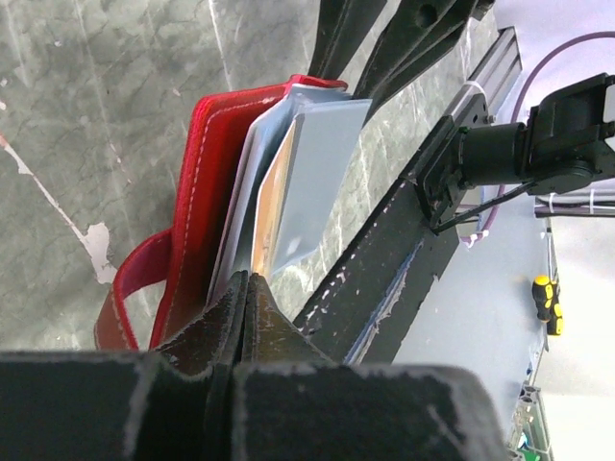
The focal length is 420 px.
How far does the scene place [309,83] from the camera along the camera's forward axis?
187mm

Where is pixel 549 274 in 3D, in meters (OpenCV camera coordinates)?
(0.452, 0.083, 0.822)

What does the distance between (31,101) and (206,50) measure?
0.098 m

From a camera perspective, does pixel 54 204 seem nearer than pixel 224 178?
No

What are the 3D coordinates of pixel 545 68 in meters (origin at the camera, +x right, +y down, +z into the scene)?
(0.353, -0.242, 0.653)

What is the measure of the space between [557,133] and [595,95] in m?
0.039

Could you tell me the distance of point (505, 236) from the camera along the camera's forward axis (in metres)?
0.630

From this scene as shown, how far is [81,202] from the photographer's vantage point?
0.174 metres

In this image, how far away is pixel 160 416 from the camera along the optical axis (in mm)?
38

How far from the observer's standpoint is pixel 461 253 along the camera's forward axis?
19.66 inches

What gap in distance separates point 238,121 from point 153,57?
9.8 centimetres

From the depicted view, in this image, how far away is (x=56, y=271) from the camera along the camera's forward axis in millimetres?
167

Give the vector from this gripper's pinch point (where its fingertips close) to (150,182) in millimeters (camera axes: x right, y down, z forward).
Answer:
(-58, -42, 52)

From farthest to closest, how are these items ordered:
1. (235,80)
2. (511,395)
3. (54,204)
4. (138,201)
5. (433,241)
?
(511,395)
(433,241)
(235,80)
(138,201)
(54,204)

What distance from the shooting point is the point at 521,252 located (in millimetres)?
695

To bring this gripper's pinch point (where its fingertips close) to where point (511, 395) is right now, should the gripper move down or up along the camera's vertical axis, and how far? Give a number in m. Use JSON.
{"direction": "down", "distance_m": 0.240}

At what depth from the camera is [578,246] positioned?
0.960 metres

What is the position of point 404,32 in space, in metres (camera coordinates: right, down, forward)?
(0.039, -0.081, 0.172)

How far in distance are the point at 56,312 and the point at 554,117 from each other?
416 millimetres

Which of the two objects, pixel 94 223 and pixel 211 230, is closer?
pixel 211 230

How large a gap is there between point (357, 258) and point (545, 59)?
1.658 feet

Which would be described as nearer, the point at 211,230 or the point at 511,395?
the point at 211,230

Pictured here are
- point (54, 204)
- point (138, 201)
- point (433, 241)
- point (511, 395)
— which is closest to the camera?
point (54, 204)

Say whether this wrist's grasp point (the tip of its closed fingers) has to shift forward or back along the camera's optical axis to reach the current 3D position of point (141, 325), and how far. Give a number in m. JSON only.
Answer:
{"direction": "forward", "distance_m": 0.051}

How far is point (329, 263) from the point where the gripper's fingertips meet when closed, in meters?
0.168

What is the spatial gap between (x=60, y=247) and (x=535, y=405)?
2.520 ft

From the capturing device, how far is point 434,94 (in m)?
0.442
